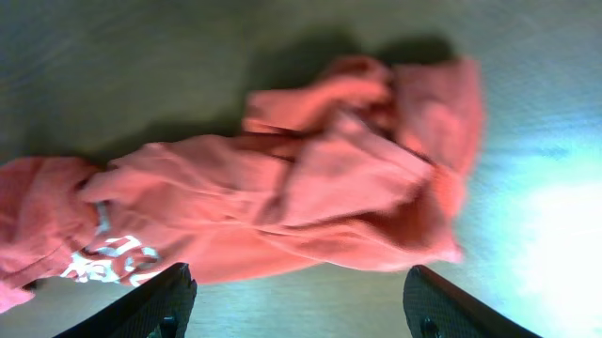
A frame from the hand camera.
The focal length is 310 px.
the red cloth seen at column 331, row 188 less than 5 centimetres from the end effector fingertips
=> nope
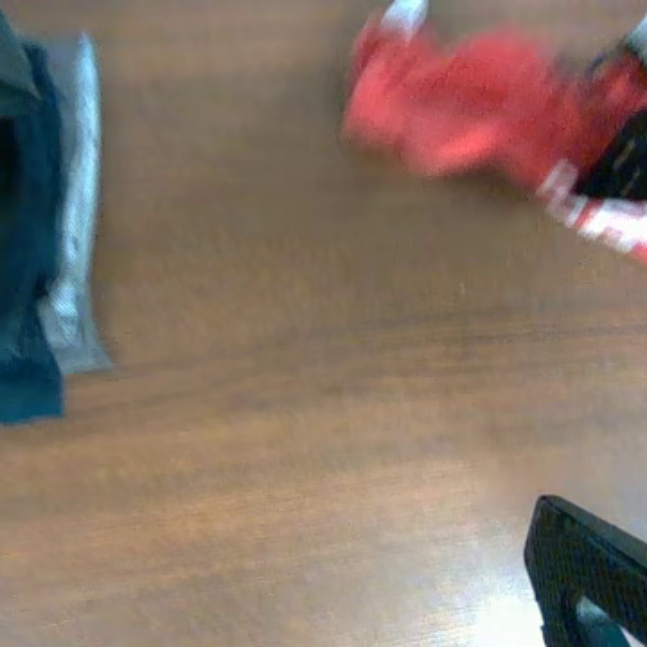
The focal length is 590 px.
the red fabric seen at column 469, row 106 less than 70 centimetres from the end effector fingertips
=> yep
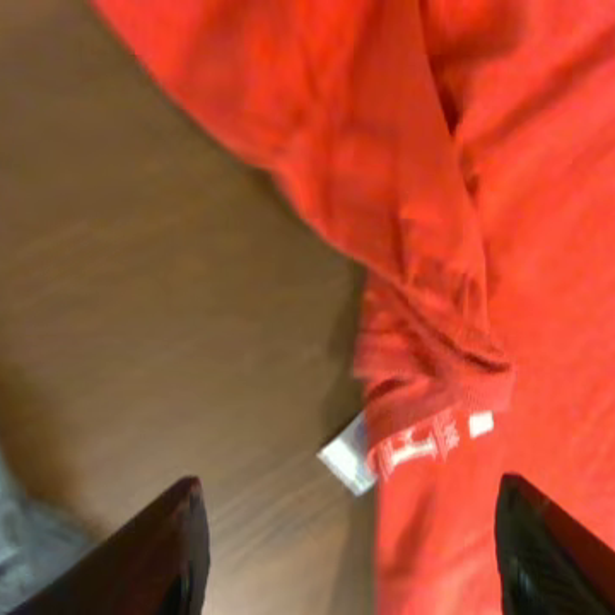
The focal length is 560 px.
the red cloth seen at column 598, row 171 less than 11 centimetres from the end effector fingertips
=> nope
